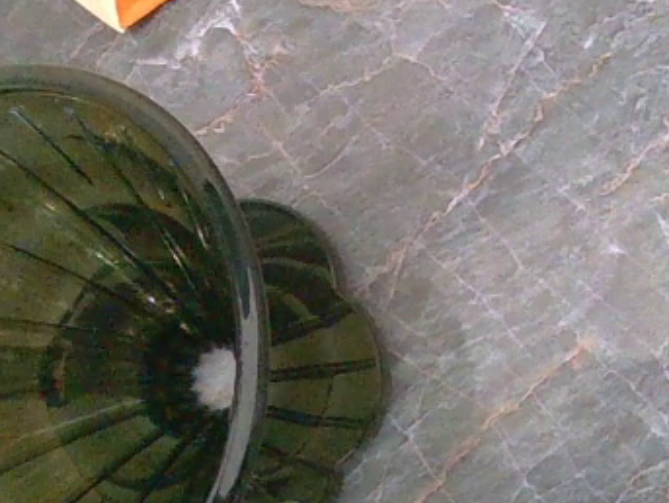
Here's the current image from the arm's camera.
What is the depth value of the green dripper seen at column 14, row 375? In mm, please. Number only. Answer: 176
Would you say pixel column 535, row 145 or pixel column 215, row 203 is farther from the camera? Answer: pixel column 535, row 145
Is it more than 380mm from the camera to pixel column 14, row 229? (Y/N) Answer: N
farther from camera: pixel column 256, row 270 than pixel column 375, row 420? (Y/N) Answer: N
